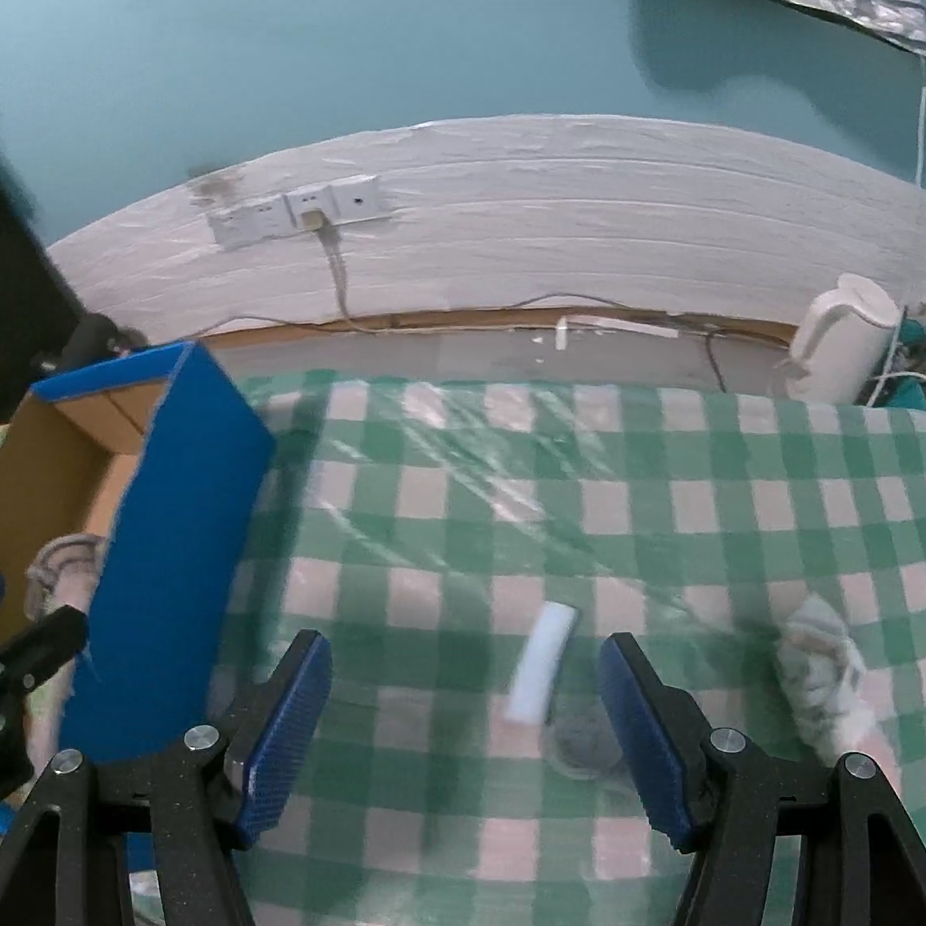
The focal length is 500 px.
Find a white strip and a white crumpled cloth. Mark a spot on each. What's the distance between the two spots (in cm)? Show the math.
White strip: at (543, 663), depth ≈ 25.1 cm
White crumpled cloth: at (824, 679), depth ≈ 19.4 cm
Difference in the image plane ≈ 14.4 cm
Depth difference = 25.1 − 19.4 = 5.7 cm
Total distance = √(difference in the image plane² + depth difference²) = √(14.4² + 5.7²) = 15.5 cm
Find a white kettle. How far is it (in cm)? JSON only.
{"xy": [843, 335], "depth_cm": 54.6}
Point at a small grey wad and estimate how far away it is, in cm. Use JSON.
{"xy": [583, 738], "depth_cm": 23.9}
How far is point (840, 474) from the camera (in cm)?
27.8
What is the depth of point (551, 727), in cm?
24.4
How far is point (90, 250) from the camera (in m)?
0.722
